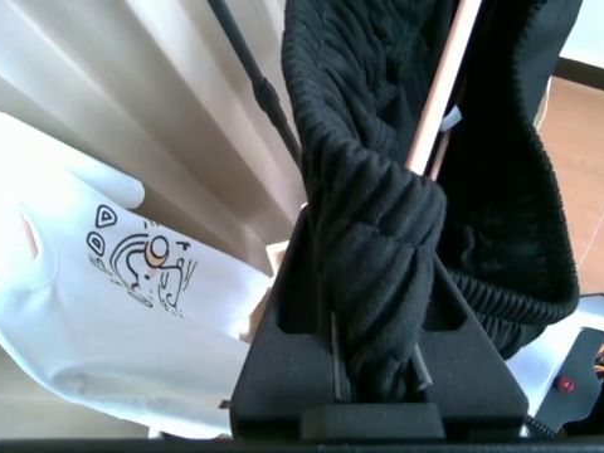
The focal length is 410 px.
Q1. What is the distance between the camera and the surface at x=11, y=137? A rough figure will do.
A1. 0.53m

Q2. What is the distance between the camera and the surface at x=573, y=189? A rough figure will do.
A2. 1.23m

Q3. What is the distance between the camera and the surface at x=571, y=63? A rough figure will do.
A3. 1.34m

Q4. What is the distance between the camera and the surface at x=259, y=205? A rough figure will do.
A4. 1.21m

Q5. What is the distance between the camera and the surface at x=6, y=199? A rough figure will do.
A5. 0.43m

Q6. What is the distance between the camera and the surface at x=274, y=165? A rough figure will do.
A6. 1.15m

